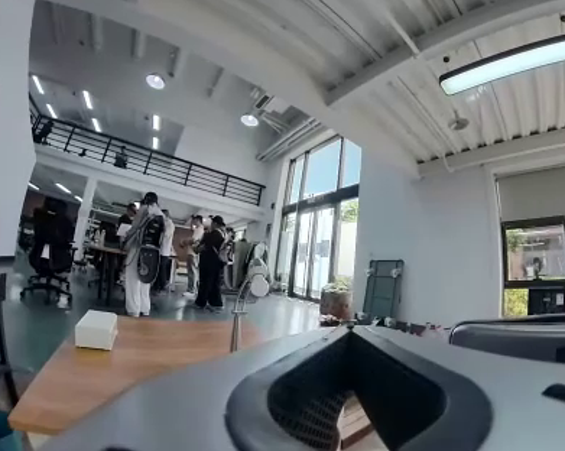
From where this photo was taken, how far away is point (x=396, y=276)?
289.8cm
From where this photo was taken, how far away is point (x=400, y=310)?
280.9cm
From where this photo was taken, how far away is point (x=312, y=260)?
551.4cm
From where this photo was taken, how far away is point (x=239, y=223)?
809.1cm
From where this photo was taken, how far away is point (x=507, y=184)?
189.6cm
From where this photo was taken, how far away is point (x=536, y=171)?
155.1cm
